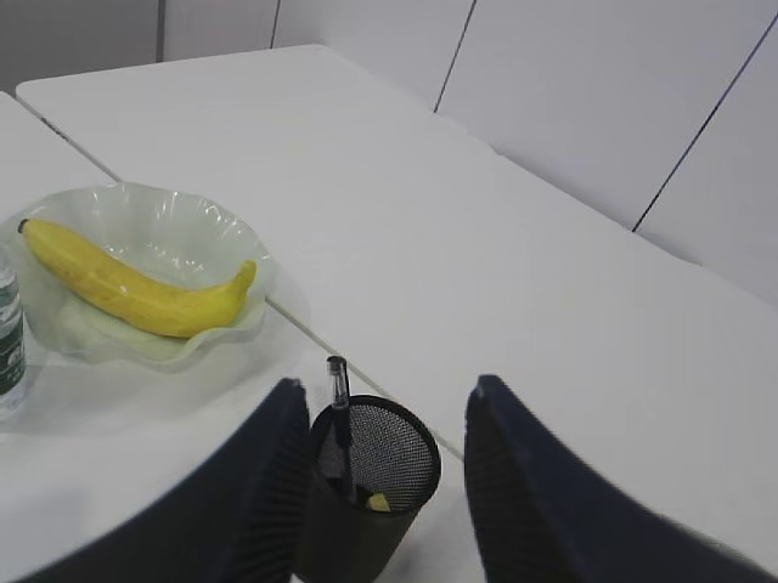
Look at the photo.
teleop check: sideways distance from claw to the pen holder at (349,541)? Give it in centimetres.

Left 1.9 centimetres

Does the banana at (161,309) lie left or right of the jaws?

Left

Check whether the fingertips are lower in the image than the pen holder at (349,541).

No

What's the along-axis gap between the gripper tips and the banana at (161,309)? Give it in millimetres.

Roughly 339 millimetres

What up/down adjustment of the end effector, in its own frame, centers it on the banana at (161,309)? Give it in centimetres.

Down 16.1 centimetres

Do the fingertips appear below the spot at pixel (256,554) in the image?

No

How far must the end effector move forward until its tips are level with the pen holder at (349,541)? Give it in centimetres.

Roughly 15.5 centimetres

